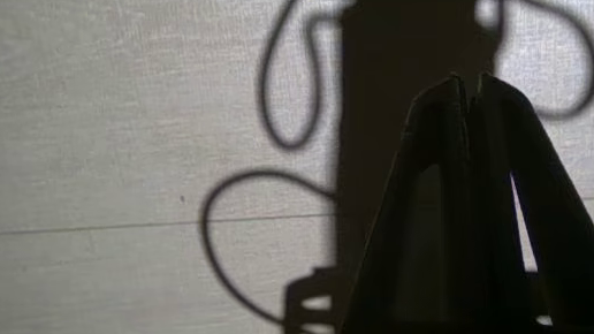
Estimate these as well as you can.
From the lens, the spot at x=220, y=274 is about 53.9 cm away.
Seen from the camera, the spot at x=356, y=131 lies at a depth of 48.3 cm.
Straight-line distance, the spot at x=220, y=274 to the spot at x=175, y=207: 5.7 cm.
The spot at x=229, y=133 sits 49.7 cm from the camera.
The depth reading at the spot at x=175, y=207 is 52.4 cm.
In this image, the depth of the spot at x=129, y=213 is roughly 53.2 cm.
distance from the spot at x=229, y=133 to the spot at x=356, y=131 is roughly 8.2 cm
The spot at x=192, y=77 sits 48.7 cm from the camera.
